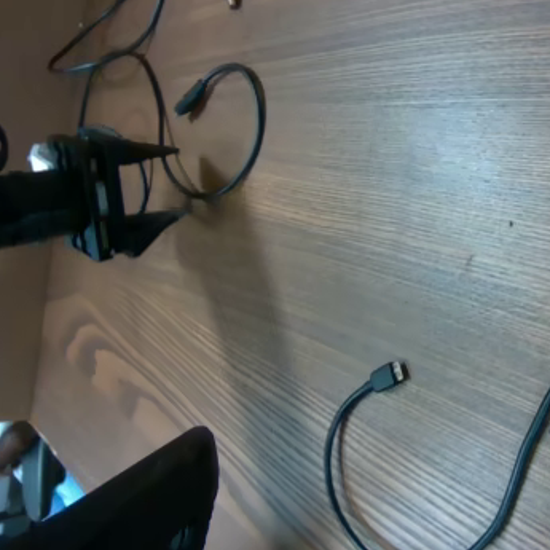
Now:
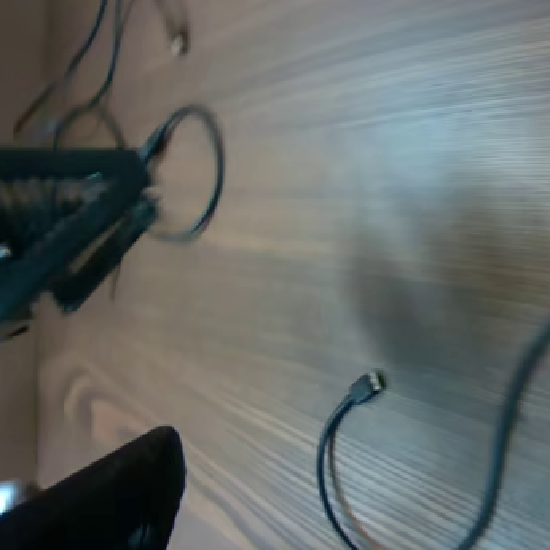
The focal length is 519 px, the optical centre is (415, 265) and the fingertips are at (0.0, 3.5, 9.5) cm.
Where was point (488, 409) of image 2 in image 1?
[517, 415]
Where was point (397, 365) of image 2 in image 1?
[422, 357]
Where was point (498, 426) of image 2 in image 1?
[526, 436]
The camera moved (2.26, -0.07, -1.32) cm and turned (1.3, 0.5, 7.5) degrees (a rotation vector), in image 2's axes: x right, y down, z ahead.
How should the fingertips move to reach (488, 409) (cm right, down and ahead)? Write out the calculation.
Same point in image 1: (517, 415)
Lens distortion: small
Corrected for the turn = (517, 415) rotated by (-1.3, -0.5, -7.5) degrees = (533, 413)
Disparity in x = 533 − 488 = 45 px
Pixels from centre = 533 − 415 = 118 px
Depth = (focal length × move right − pixels from centre × move ahead) ÷ disparity = (519 × 2.26 − 118 × (-1.32)) ÷ 45 = (1172.94 − (-155.76)) ÷ 45 = 1328.7 ÷ 45 = 29.5 cm
Right of the camera = (x − centre x) × depth ÷ focal length = (488 − 415) × 29.5 ÷ 519 = 4.1 cm
Down from the camera = (y − centre y) × depth ÷ focal length = (409 − 265) × 29.5 ÷ 519 = 8.2 cm
Offset = (right, down, depth) − fingertips = (4.1, 8.2, 29.5) − (0.0, 3.5, 9.5) = (4.1, 4.7, 20.0) cm
Between the fingers? no
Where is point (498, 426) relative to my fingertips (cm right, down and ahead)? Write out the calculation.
Same point in image 1: (526, 436)
Lens distortion: small
Corrected for the turn = (526, 436) rotated by (-1.3, -0.5, -7.5) degrees = (544, 433)
Disparity in x = 544 − 498 = 46 px
Pixels from centre = 544 − 415 = 129 px
Depth = (focal length × move right − pixels from centre × move ahead) ÷ disparity = (519 × 2.26 − 129 × (-1.32)) ÷ 46 = (1172.94 − (-170.28)) ÷ 46 = 1343.22 ÷ 46 = 29.2 cm
Right of the camera = (x − centre x) × depth ÷ focal length = (498 − 415) × 29.2 ÷ 519 = 4.7 cm
Down from the camera = (y − centre y) × depth ÷ focal length = (426 − 265) × 29.2 ÷ 519 = 9.1 cm
Offset = (right, down, depth) − fingertips = (4.7, 9.1, 29.2) − (0.0, 3.5, 9.5) = (4.7, 5.6, 19.7) cm
Between the fingers? no
